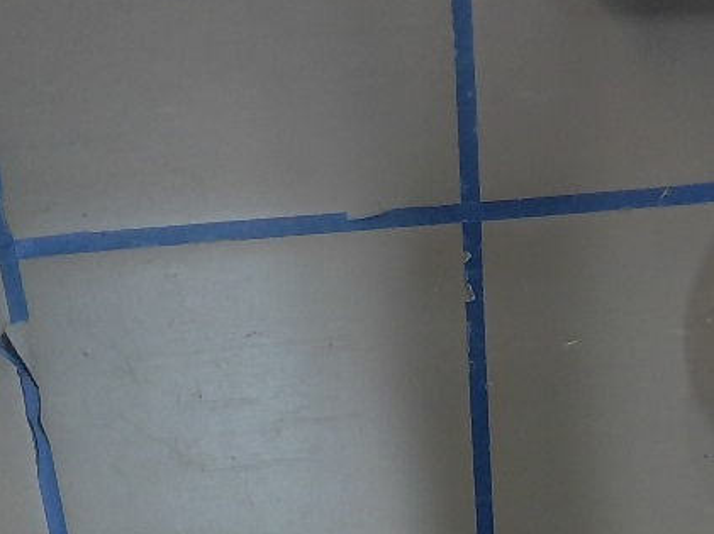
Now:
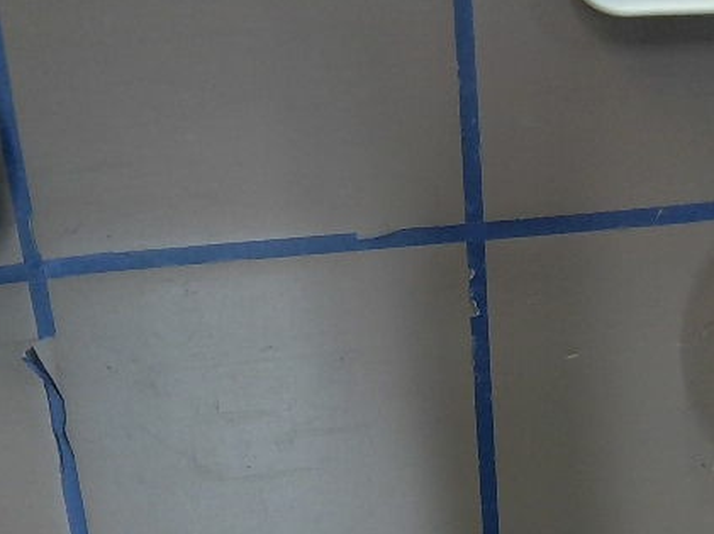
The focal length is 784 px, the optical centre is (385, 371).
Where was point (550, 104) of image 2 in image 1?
[551, 77]
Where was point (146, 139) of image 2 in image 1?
[123, 112]
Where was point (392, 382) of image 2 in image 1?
[383, 369]
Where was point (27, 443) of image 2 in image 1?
[0, 432]
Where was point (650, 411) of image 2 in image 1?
[651, 400]
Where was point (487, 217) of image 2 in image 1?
[484, 197]
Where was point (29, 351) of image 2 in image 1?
[1, 336]
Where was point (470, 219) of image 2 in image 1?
[466, 199]
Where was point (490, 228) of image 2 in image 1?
[488, 208]
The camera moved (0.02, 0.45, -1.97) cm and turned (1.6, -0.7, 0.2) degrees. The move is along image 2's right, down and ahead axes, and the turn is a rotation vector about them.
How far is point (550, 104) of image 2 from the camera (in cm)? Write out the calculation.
Same point in image 1: (551, 77)
Lens distortion: small
With the camera's turn undone = (551, 77) rotated by (-1.6, 0.7, -0.2) degrees = (558, 100)
Disparity in x = 558 - 550 = 8 px, too small to triangulate
Depth ≈ 41.2 cm
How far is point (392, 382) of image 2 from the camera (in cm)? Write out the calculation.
Same point in image 1: (383, 369)
Lens distortion: small
With the camera's turn undone = (383, 369) rotated by (-1.6, 0.7, -0.2) degrees = (393, 391)
Disparity in y = 391 - 382 = 9 px, too small to triangulate
Depth ≈ 44.4 cm
